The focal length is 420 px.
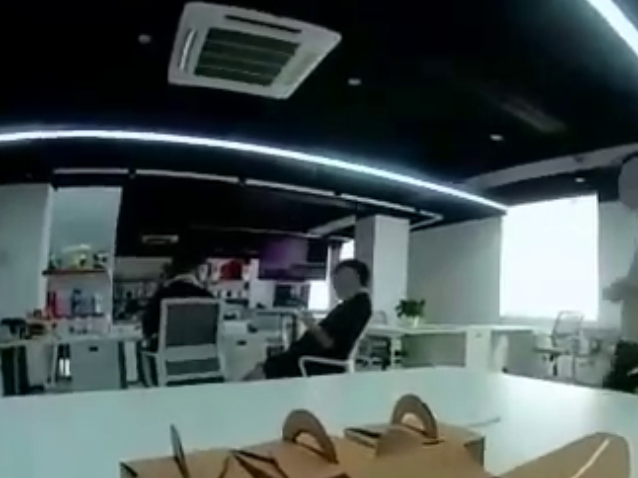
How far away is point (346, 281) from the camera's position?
8.457 feet

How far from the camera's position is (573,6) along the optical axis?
183.5 cm

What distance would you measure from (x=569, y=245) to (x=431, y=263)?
2223 millimetres

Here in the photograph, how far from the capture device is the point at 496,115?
3305 mm

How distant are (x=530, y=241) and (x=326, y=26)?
385.1cm

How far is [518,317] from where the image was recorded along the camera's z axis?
183.56 inches

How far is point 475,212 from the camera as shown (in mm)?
5571

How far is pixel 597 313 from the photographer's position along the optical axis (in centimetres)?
378.9

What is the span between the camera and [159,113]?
3.353m

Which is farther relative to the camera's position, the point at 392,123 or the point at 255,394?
the point at 392,123

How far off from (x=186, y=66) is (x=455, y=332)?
3.375 meters

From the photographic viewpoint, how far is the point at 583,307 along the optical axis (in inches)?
155.49

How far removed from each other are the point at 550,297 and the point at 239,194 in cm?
422.8

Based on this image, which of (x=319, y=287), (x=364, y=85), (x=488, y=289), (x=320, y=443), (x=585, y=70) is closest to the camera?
(x=320, y=443)

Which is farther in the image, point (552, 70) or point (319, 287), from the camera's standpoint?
point (319, 287)

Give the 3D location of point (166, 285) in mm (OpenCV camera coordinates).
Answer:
(-1020, 244, 2637)

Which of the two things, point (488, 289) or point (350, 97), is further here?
point (488, 289)

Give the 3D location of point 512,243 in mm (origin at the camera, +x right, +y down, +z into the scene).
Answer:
(2467, 5, 4982)

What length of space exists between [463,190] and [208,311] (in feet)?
11.719

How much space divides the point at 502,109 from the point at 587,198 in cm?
195.5

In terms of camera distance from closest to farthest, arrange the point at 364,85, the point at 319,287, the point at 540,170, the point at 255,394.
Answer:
the point at 255,394 → the point at 364,85 → the point at 319,287 → the point at 540,170

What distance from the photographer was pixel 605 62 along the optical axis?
221.5cm

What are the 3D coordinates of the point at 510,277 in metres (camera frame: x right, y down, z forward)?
(2.431, 0.447, 4.913)
